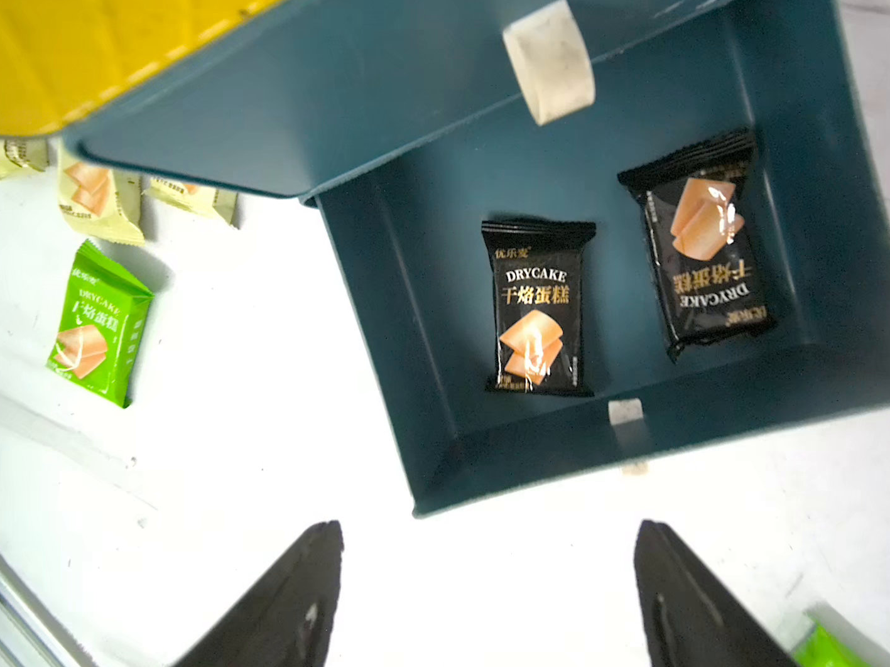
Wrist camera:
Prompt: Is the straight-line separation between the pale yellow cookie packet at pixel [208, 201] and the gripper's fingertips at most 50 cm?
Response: yes

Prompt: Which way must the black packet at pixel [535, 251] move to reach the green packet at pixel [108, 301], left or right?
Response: left

